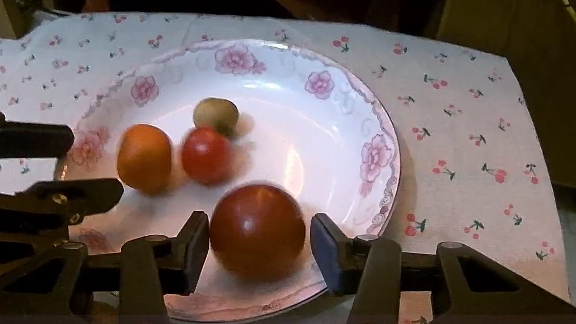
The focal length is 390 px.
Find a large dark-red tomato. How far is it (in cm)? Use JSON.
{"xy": [258, 233], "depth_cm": 12.9}
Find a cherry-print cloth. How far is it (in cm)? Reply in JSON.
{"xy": [465, 116], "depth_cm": 24.0}
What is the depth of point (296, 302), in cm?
13.5
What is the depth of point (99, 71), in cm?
29.9
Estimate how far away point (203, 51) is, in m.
0.25
